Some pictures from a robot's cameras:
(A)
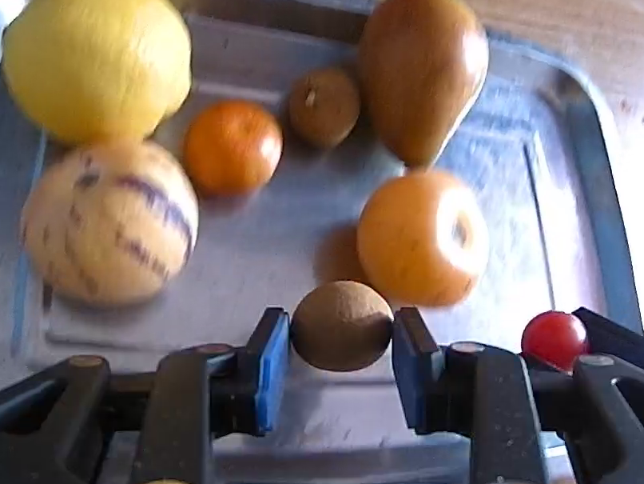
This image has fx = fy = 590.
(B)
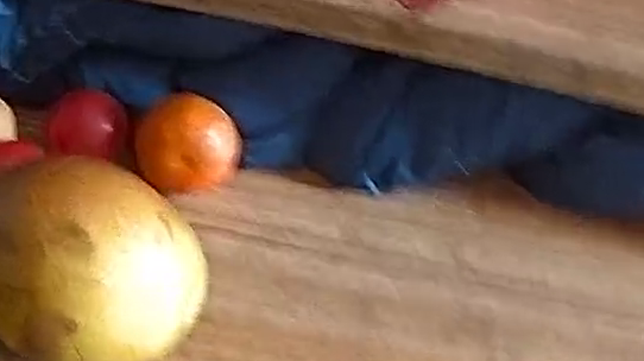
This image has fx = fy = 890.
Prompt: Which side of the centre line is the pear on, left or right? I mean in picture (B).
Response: Left

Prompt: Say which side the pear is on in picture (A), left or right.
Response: Right

